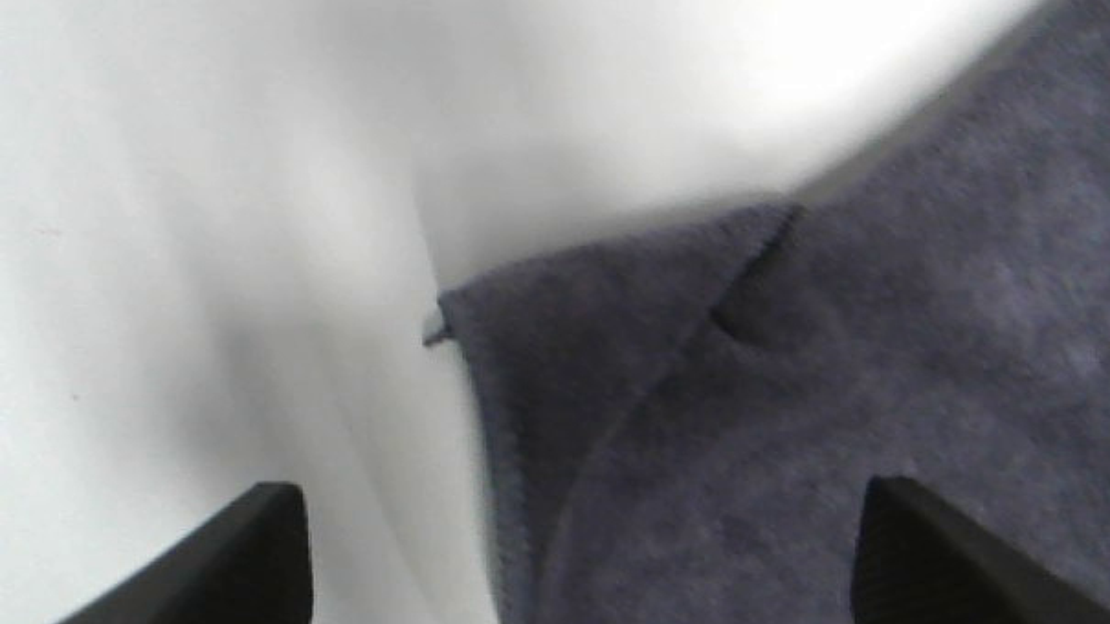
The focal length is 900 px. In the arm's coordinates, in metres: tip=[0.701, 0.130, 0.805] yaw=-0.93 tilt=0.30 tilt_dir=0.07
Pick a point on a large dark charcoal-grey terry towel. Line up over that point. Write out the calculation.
Large dark charcoal-grey terry towel: pixel (699, 393)
Going straight down, the gripper lands at: (516, 414)
Gap right in the image: about 0.042 m
Gap up in the image: about 0.004 m
Image right, in the arm's axes = (cos(yaw), sin(yaw)) = (cos(-0.93), sin(-0.93)) = (0.598, -0.802)
Image up, in the arm's axes = (-sin(yaw), cos(yaw)) = (0.802, 0.598)
Move = gap right * image right + gap up * image up = 0.042 * (0.598, -0.802) + 0.004 * (0.802, 0.598) = (0.028, -0.031) m
New position = tip + move = (0.701, 0.130) + (0.028, -0.031) = (0.729, 0.099) m
Length of the move = sqrt(0.028^2 + (-0.031)^2) = 0.042 m
Lined up already (within 0.02 m)? 0.042 >= 0.02, so no
